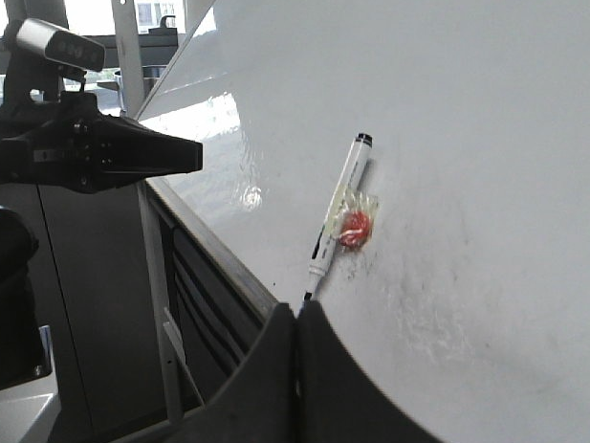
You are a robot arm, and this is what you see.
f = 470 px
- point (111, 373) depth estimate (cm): 118.0
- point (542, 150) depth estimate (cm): 27.9
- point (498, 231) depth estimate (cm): 27.8
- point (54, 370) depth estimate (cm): 47.2
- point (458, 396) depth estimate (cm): 25.5
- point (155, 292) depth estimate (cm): 97.9
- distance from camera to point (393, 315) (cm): 30.5
